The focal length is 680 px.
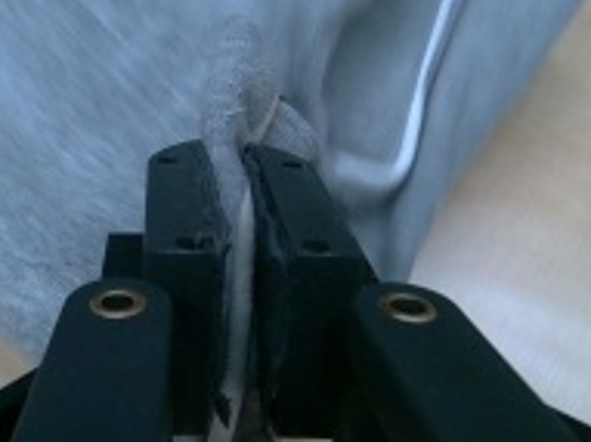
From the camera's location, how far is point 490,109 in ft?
0.479

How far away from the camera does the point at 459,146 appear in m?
0.148

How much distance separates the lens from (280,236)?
82mm

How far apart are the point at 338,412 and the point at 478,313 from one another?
3.41 inches

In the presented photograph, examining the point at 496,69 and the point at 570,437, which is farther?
the point at 496,69

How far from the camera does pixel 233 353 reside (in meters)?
0.093

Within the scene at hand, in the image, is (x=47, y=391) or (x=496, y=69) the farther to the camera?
(x=496, y=69)

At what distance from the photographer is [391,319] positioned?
73 millimetres

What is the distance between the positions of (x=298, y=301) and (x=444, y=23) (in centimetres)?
8.4

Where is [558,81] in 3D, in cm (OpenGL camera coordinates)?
(6.9, 3.8, -19.4)

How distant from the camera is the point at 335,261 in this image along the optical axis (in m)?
0.076

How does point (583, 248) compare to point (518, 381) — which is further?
point (583, 248)

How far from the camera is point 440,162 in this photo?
0.481 ft

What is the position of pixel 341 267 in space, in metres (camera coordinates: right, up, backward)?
(0.005, -0.005, -0.077)

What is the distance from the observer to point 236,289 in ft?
0.305

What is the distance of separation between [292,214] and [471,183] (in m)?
0.104

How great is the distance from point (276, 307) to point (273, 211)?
0.012 meters
